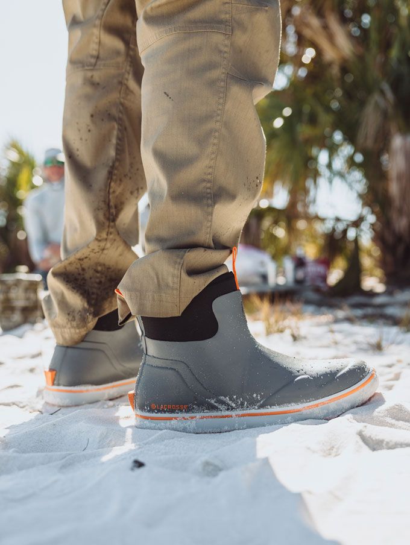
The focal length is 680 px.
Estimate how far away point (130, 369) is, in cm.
107.8
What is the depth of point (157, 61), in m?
0.85
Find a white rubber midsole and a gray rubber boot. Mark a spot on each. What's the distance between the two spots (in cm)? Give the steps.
White rubber midsole: pixel (263, 415), depth ~ 86.7 cm
Gray rubber boot: pixel (240, 381), depth ~ 87.5 cm
Offset across the image ~ 5.2 cm
Depth offset = 87.5 - 86.7 = 0.8 cm
Total distance = sqrt(offset across the image**2 + depth offset**2) = sqrt(5.2**2 + 0.8**2) = 5.3 cm
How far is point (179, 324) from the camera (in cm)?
87.4
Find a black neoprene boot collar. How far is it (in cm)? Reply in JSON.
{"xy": [192, 316], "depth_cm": 87.3}
